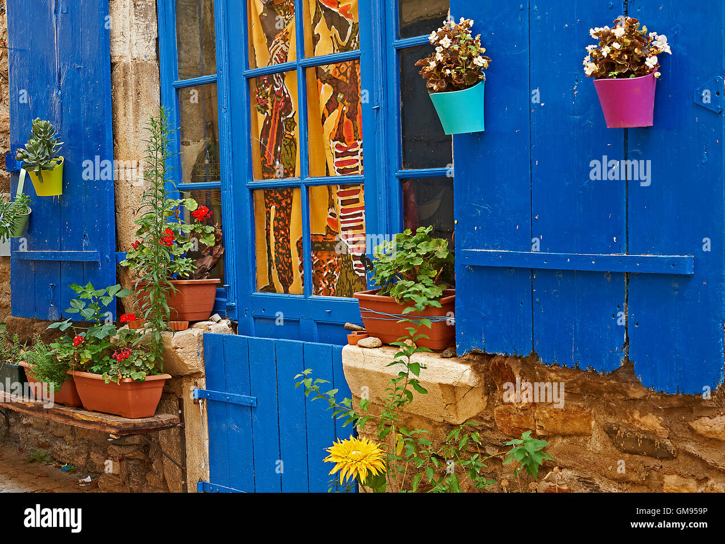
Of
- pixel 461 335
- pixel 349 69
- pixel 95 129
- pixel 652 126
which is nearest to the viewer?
pixel 652 126

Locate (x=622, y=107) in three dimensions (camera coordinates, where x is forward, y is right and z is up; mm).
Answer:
(2067, 756, 478)

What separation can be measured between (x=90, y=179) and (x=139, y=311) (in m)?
0.75

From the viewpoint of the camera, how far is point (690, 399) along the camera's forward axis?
7.19 feet

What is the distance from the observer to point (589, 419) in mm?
2411

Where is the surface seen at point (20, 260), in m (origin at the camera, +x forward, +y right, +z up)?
(4.22, -2.02, 0.07)

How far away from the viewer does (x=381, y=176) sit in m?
3.02

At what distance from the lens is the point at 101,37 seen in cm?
369

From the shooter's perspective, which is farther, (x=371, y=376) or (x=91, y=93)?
(x=91, y=93)

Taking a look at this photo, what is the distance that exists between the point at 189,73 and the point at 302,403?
1.82 metres

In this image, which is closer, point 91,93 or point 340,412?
point 340,412

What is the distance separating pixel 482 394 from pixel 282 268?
1257 millimetres

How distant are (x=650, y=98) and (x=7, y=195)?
3.73 meters

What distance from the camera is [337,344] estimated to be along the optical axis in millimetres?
3204

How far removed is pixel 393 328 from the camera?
2794 mm

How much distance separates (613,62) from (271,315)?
2.00 metres

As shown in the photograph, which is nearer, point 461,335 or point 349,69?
point 461,335

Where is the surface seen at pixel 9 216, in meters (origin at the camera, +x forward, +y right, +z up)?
(3.94, -1.95, 0.31)

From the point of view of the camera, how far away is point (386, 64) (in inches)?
117

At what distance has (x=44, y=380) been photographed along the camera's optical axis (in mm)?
3624

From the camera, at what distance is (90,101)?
3760mm

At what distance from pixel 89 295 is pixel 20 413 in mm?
1696

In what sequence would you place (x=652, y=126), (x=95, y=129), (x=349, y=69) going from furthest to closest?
(x=95, y=129)
(x=349, y=69)
(x=652, y=126)
